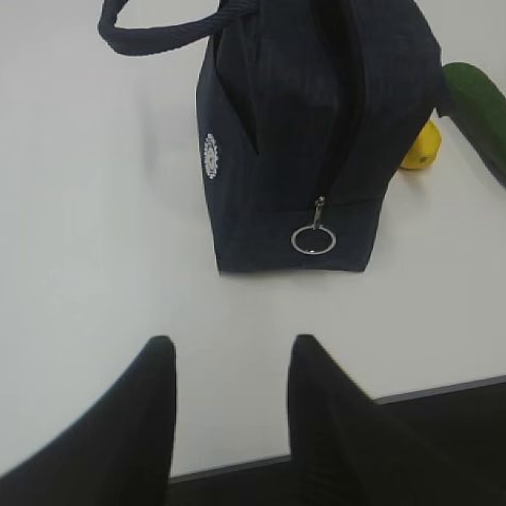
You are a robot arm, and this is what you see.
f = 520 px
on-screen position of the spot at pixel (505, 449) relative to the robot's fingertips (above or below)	below
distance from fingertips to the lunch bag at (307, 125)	21cm
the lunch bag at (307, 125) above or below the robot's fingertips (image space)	above
